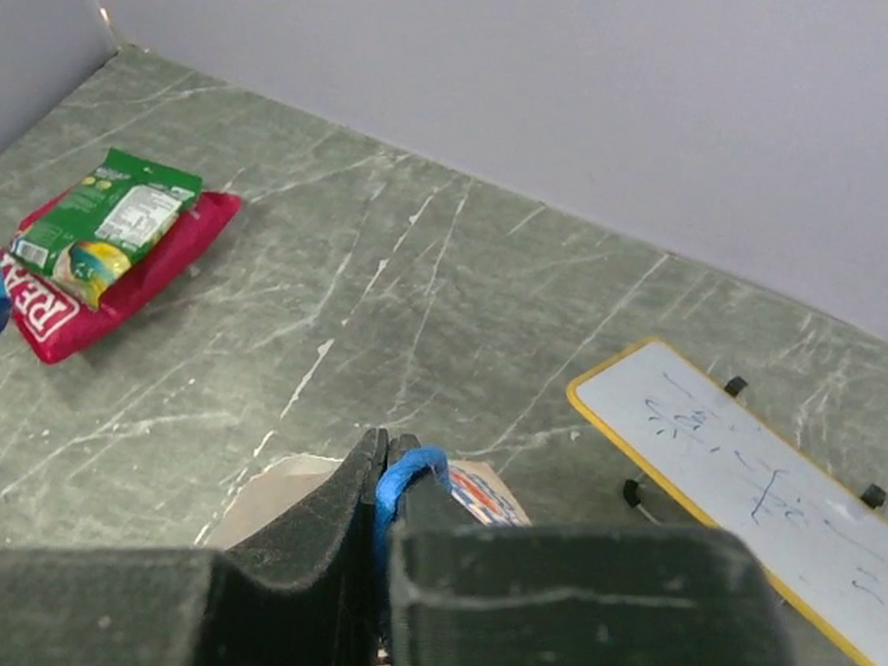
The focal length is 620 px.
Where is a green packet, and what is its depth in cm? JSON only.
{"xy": [114, 216], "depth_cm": 61.4}
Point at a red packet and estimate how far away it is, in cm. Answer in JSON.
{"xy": [59, 326], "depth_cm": 58.2}
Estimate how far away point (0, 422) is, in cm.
59.7
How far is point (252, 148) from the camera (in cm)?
76.5
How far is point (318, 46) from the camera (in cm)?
71.0
